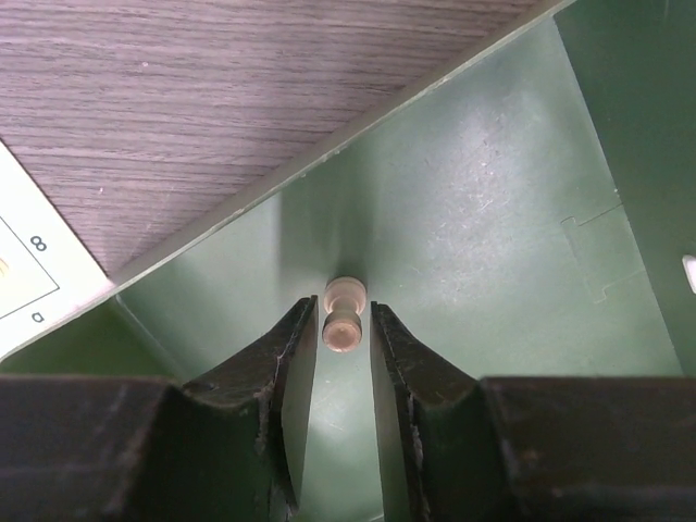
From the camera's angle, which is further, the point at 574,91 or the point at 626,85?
the point at 574,91

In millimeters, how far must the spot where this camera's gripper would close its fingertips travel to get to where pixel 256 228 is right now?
45

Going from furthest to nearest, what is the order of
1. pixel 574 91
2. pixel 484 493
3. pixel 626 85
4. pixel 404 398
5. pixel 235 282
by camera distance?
pixel 235 282, pixel 574 91, pixel 626 85, pixel 404 398, pixel 484 493

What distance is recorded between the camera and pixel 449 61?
0.444 feet

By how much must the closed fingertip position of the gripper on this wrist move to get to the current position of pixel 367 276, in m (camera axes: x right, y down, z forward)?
(0.010, -0.012, 0.017)

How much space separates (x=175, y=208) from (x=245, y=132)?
4.0cm

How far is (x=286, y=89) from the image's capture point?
14.2cm

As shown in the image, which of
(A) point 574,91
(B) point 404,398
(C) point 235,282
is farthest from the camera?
(C) point 235,282

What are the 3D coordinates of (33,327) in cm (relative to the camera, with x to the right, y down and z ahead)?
(-13.5, 2.9, 18.0)

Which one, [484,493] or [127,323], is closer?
[484,493]

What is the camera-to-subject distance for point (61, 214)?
6.32 inches

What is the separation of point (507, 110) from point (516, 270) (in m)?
0.06

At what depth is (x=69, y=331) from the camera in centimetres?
14.5

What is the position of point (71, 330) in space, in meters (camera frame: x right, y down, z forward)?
(-0.096, 0.024, 0.146)

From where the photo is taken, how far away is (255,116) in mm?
145

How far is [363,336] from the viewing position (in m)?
0.18

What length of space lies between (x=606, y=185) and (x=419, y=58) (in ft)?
0.26

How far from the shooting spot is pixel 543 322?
173 millimetres

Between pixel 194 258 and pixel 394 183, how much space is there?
0.268ft

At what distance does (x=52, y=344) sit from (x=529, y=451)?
0.498ft

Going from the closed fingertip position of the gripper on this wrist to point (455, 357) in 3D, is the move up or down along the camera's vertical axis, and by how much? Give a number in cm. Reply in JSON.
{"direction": "down", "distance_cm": 2.3}

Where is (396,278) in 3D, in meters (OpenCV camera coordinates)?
(0.018, 0.007, 0.167)

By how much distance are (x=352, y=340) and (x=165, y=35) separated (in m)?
0.12

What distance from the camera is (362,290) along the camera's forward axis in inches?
6.43

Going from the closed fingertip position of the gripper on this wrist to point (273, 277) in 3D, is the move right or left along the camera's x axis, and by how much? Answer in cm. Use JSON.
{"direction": "left", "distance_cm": 2.7}

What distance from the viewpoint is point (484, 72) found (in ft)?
0.45
